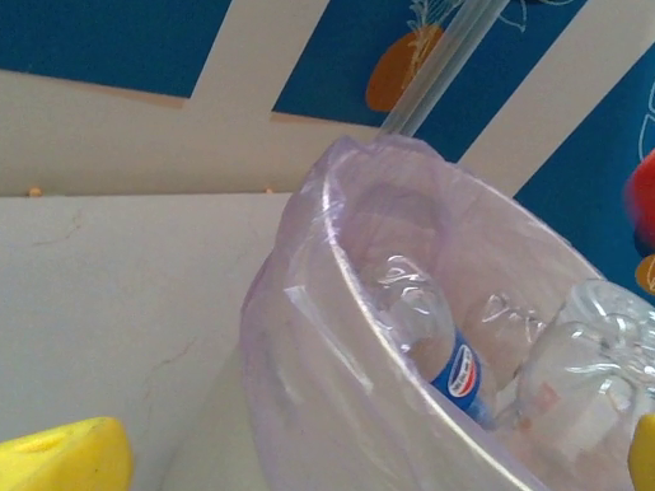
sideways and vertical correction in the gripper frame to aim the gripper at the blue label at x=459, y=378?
right by 0.042 meters, down by 0.092 meters
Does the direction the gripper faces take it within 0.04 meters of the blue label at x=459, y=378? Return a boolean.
false
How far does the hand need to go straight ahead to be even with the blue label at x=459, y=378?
0.131 meters
